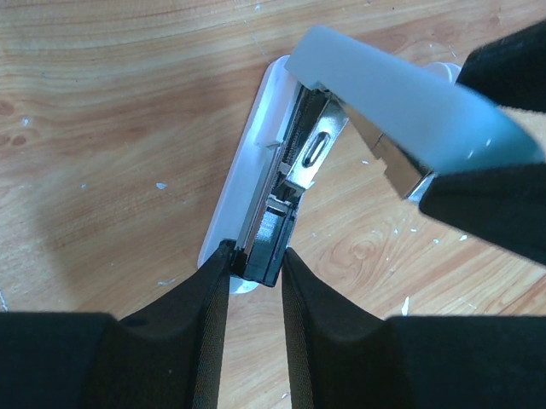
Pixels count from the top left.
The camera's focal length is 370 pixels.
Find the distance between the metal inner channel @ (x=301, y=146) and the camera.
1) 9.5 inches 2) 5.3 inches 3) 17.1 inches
2) 5.3 inches

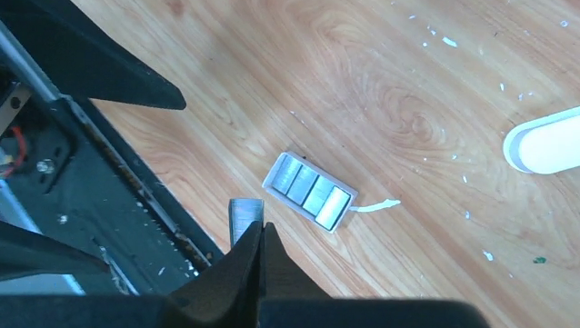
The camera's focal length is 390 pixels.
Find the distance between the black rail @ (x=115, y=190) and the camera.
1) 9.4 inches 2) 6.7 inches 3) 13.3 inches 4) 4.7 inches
3) 13.3 inches

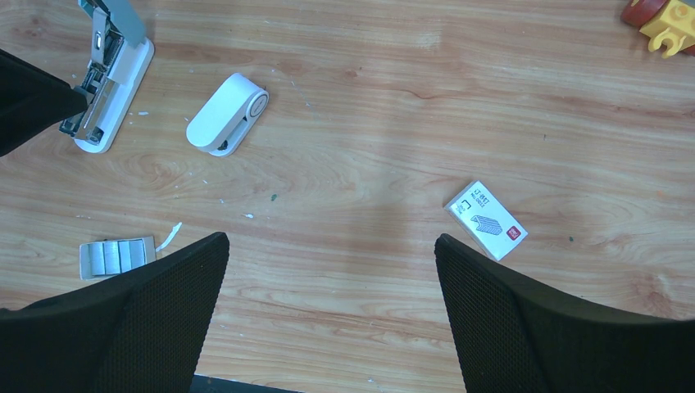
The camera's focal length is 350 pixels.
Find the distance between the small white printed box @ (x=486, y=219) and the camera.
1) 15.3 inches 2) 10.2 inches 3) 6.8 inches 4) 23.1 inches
2) 10.2 inches

